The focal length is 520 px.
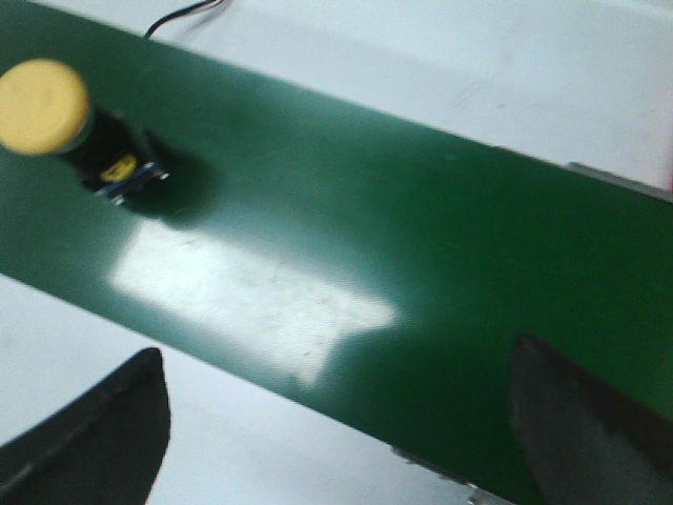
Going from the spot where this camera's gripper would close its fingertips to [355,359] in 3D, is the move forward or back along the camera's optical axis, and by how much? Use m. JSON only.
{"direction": "forward", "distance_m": 0.118}

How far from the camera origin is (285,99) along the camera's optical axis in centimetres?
26.2

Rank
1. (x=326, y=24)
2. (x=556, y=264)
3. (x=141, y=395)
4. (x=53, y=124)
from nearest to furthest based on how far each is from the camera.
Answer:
1. (x=141, y=395)
2. (x=53, y=124)
3. (x=556, y=264)
4. (x=326, y=24)

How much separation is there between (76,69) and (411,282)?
20.6cm

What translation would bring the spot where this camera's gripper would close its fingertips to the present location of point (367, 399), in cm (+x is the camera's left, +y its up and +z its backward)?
(-1.2, -3.8, -11.4)

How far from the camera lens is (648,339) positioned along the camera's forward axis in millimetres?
228

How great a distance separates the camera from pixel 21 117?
0.596ft

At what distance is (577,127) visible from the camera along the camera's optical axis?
12.61 inches

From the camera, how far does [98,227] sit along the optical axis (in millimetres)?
256

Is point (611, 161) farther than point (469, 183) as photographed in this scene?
Yes

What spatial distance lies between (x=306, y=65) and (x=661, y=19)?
229mm

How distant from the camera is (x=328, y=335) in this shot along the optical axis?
0.237 metres

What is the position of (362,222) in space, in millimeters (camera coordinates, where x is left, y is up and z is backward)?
(-14, 9, -247)

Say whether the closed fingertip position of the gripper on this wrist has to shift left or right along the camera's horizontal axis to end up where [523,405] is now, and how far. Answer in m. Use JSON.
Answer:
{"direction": "right", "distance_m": 0.037}

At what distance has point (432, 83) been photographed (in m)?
0.334

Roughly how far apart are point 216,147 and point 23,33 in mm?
129

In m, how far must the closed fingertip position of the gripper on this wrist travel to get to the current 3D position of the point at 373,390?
0.120

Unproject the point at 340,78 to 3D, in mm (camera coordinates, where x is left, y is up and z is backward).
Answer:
(-4, 106, -339)

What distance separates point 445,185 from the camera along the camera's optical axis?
24.7 cm

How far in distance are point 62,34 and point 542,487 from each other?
0.990ft

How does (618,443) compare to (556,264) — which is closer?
(618,443)

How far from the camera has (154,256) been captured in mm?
251

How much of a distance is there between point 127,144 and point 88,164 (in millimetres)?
20

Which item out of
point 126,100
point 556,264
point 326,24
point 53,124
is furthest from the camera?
point 326,24

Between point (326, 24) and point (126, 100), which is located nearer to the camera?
point (126, 100)

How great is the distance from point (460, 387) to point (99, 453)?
0.175 metres

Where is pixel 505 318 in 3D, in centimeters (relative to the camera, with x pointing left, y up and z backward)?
(-7.7, -3.5, -23.4)
